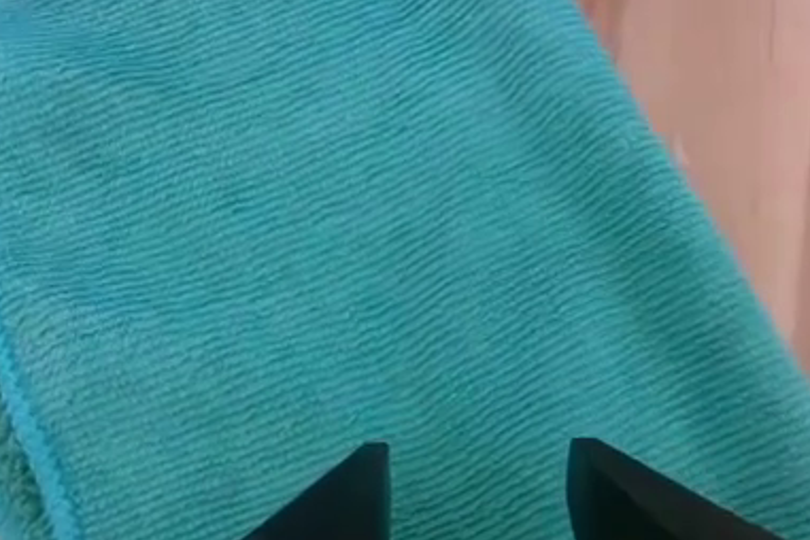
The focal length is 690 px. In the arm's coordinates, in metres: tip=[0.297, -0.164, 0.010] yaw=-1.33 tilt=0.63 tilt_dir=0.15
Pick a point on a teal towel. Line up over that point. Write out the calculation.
Teal towel: at (300, 239)
Where the gripper would land: (465, 476)
Offset right in the picture ~ -0.031 m
Offset up in the picture ~ 0.045 m
Picture right, in the arm's axes = (cos(yaw), sin(yaw)) = (cos(-1.33), sin(-1.33)) = (0.238, -0.971)
Picture up, in the arm's axes = (-sin(yaw), cos(yaw)) = (0.971, 0.238)
Move = offset right * picture right + offset up * picture up = -0.031 * (0.238, -0.971) + 0.045 * (0.971, 0.238) = (0.036, 0.041) m
Target = tip + move = (0.297, -0.164) + (0.036, 0.041) = (0.333, -0.123) m
Length of the move = sqrt(0.036**2 + 0.041**2) = 0.055 m
Lined up already (within 0.02 m)? 0.055 >= 0.02, so no
